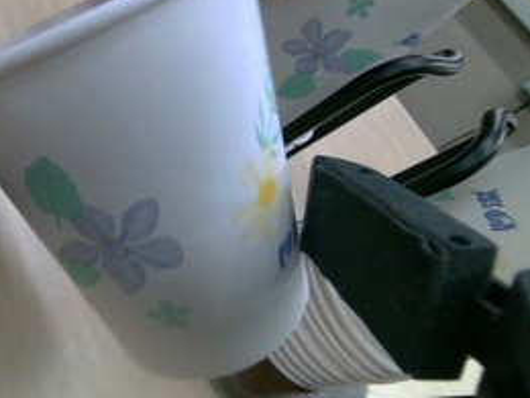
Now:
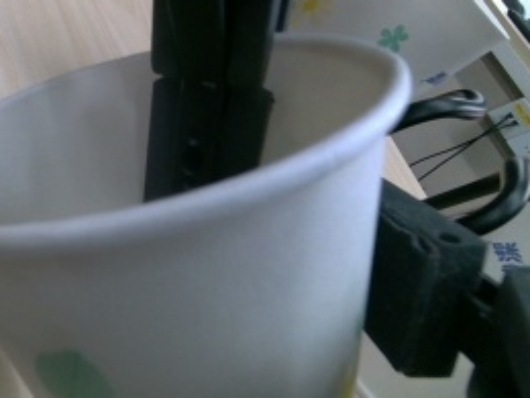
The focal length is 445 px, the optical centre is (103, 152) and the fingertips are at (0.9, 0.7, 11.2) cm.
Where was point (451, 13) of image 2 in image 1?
out of view
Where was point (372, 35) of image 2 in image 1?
[340, 5]
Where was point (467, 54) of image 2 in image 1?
[435, 13]
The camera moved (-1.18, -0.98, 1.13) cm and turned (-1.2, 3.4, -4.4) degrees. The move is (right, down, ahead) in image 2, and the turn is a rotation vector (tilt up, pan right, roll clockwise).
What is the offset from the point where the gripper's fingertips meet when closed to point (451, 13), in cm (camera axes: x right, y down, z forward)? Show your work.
Same point in image 1: out of view, so can't triangulate
Estimated depth: about 13.4 cm
Right of the camera = (x - centre x) * depth / focal length = (451 - 103) * 13.4 / 445 = 10.5 cm
Down from the camera = (y - centre y) * depth / focal length = (13 - 152) * 13.4 / 445 = -4.2 cm
From the fingertips = (right, down, depth) - fingertips = (10.5, -4.2, 13.4) - (0.9, 0.7, 11.2) = (9.6, -4.9, 2.2) cm
Would closing now pinch that exact spot? no
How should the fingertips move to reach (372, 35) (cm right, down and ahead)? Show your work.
Same point in image 1: (340, 5)
Lens distortion: small
With the camera's turn undone = (340, 5) rotated by (1.2, -3.4, 4.4) degrees = (319, 16)
Shift in x = 319 - 372 = -53 px
Pixels from centre = 319 - 103 = 216 px
Depth = (focal length * move right - pixels from centre * move ahead) / shift = (445 * (-1.18) - 216 * 1.13) / (-53) = (-525.1 - 244.08) / (-53) = -769.18 / (-53) = 14.5 cm
Right of the camera = (x - centre x) * depth / focal length = (372 - 103) * 14.5 / 445 = 8.8 cm
Down from the camera = (y - centre y) * depth / focal length = (35 - 152) * 14.5 / 445 = -3.8 cm
From the fingertips = (right, down, depth) - fingertips = (8.8, -3.8, 14.5) - (0.9, 0.7, 11.2) = (7.9, -4.5, 3.3) cm
Would closing now pinch that exact spot? no
